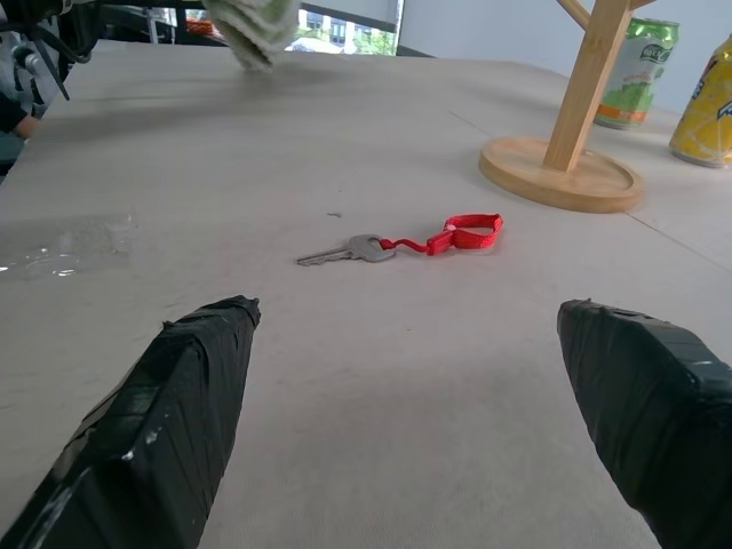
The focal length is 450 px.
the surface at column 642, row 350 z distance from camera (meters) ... 0.07
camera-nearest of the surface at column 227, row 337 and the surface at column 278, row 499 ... surface at column 227, row 337
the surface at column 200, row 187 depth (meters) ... 0.29
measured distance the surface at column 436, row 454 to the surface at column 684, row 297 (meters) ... 0.18
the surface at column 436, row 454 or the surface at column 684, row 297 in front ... surface at column 436, row 454
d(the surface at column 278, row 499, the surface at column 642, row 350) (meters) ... 0.10
